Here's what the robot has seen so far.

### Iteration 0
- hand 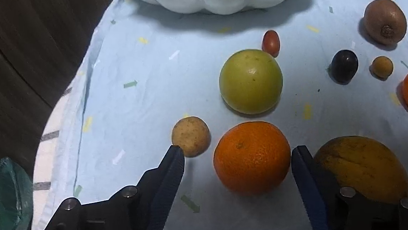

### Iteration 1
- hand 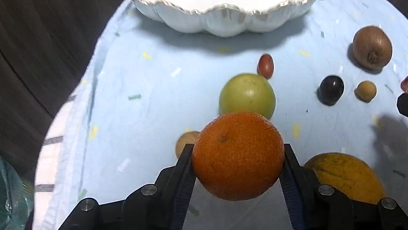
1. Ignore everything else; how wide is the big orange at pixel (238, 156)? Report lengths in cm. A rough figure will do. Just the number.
4
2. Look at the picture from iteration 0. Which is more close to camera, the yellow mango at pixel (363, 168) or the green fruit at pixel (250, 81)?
yellow mango
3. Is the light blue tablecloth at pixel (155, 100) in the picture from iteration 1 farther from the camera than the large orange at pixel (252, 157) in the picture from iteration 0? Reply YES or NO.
YES.
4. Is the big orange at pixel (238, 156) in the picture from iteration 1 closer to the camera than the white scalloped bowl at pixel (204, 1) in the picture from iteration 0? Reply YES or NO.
YES.
